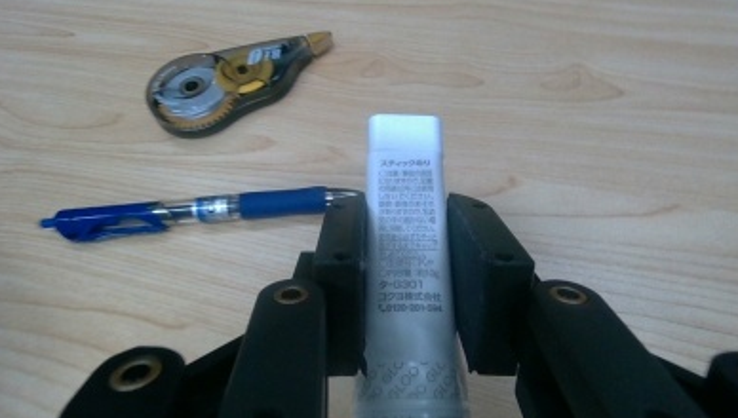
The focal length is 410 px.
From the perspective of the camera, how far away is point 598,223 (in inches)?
6.71

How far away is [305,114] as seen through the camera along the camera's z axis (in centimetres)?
21.4

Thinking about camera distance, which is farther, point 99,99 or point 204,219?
point 99,99

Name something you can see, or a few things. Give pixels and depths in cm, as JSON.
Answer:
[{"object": "blue pen", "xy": [191, 213], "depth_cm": 17.9}, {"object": "white glue stick", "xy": [404, 213], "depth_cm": 10.1}]

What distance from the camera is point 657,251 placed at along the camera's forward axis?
0.532 feet

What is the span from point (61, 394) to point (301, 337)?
0.493 ft

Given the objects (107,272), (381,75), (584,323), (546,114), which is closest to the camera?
(584,323)

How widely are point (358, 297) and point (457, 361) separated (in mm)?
27

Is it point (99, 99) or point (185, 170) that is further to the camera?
point (99, 99)

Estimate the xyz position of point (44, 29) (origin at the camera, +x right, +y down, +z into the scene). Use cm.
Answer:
(-21.7, -12.0, 27.3)

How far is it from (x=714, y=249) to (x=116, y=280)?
0.800ft

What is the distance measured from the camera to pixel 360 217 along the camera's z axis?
0.095m

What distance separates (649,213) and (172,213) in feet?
0.662

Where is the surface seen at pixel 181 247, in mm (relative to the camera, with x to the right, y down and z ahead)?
(-83, 17, 181)

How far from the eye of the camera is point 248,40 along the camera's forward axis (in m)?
0.247

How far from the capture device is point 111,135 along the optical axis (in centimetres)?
21.9

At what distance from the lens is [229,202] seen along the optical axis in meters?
0.178

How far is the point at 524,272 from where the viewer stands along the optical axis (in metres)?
0.074
